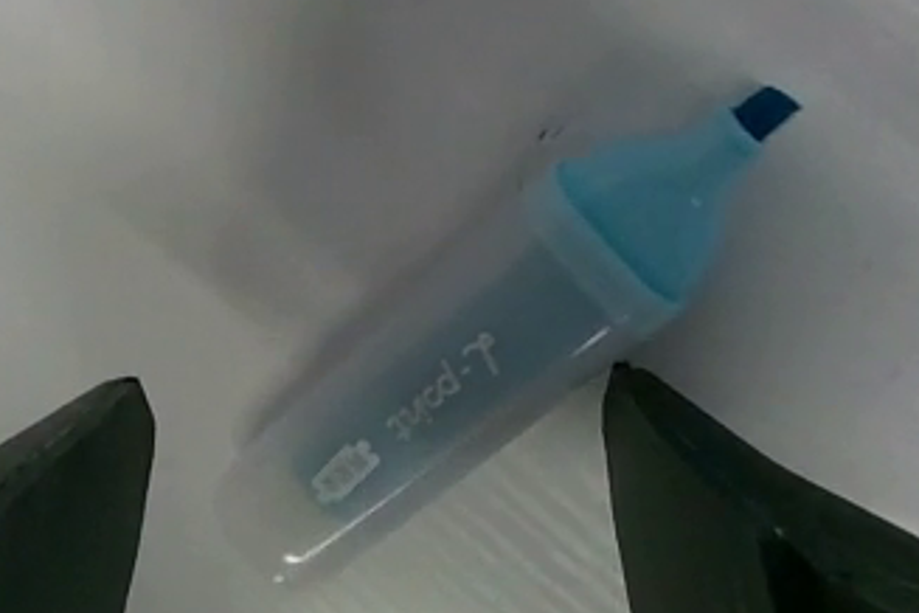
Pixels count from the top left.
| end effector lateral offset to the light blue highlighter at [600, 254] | 3 cm right. |
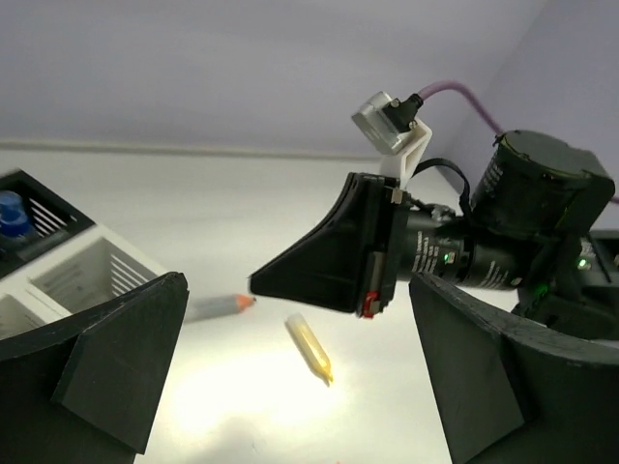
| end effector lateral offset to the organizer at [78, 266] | 21 cm left. |
